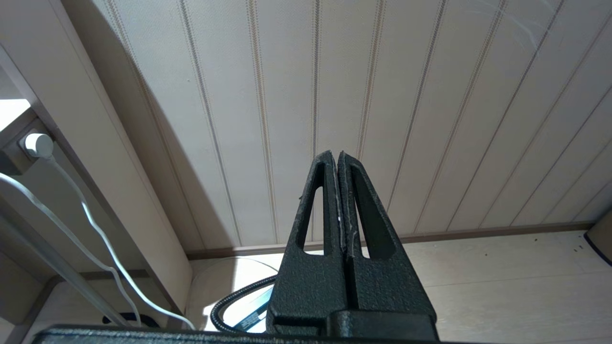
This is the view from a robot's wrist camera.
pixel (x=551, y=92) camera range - 658mm.
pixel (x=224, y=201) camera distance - 878mm.
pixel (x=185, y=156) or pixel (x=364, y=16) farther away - Pixel (x=185, y=156).
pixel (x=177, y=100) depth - 655mm.
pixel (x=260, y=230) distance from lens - 974mm.
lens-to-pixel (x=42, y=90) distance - 444mm.
